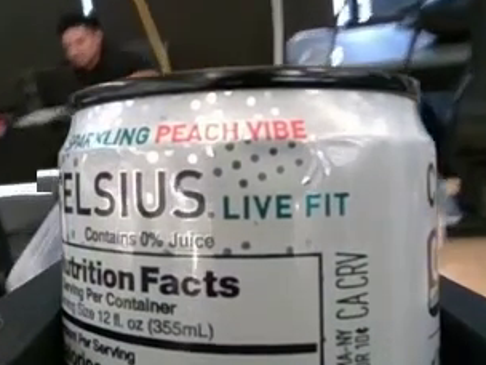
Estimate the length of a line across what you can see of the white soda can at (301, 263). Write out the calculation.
Physical span ~ 5.2 cm
Opposite edges: (63, 263), (437, 263)
Span in the image = 437 - 63 = 374 px
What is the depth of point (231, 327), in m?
0.06
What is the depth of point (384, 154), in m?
0.07
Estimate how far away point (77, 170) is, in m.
0.07
